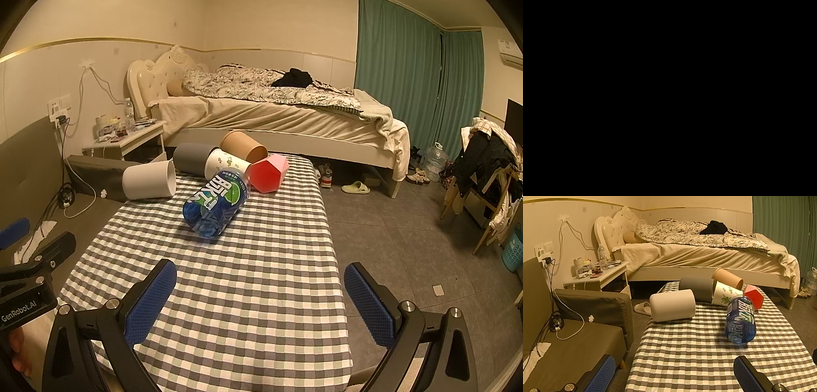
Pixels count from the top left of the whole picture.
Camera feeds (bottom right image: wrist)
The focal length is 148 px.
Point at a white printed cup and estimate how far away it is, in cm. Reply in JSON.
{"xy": [723, 294], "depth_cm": 38.0}
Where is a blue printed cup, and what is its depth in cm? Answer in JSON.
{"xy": [740, 324], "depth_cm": 25.6}
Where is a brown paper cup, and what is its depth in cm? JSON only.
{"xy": [727, 277], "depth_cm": 43.1}
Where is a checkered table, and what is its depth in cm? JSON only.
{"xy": [691, 378], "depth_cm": 22.5}
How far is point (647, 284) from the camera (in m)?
1.712
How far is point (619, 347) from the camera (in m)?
0.679
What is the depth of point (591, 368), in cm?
47.3
